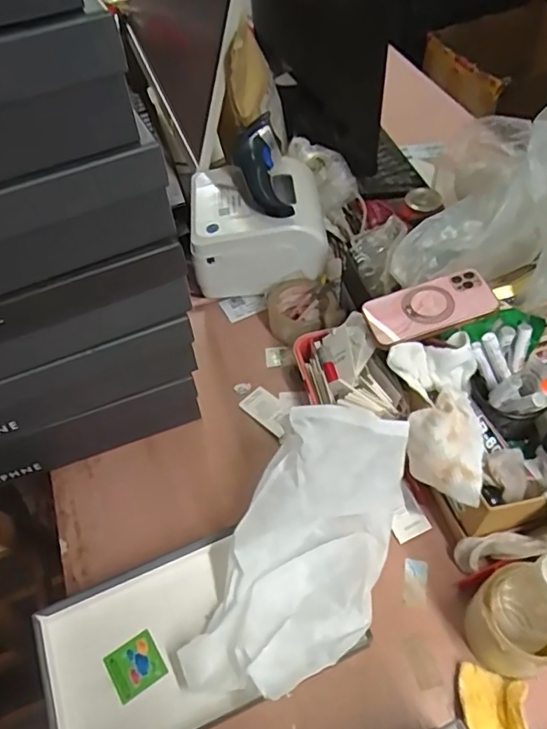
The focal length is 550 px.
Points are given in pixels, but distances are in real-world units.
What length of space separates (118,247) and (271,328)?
35.0 centimetres

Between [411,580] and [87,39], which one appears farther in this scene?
[411,580]

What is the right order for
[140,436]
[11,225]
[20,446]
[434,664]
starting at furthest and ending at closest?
[140,436] > [20,446] > [434,664] > [11,225]

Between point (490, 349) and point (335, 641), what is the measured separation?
336 millimetres

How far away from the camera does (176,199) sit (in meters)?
0.994

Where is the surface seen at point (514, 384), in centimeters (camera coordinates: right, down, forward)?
(24.8, 2.1, 57.0)

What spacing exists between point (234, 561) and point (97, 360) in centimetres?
25.3

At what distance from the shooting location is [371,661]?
0.553 m

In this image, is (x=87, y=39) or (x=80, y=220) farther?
(x=80, y=220)

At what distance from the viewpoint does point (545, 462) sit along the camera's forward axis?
0.611 m

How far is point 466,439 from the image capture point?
1.858 ft

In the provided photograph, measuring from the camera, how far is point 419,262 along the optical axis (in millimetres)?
680

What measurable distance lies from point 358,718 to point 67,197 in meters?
0.535

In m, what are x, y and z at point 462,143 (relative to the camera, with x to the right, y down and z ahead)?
(0.301, -0.351, 0.884)

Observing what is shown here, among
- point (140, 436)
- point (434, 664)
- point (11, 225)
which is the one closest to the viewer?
point (11, 225)

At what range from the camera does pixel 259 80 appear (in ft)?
2.904

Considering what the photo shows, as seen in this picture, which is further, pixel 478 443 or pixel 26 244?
pixel 478 443

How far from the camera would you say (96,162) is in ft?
1.440

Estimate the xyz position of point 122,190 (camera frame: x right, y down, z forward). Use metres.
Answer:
(-0.127, -0.146, 0.467)

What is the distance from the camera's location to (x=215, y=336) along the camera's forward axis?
84.4 centimetres

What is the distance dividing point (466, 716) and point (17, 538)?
83.3 centimetres

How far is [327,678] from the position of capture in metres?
0.548

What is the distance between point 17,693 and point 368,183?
3.320ft
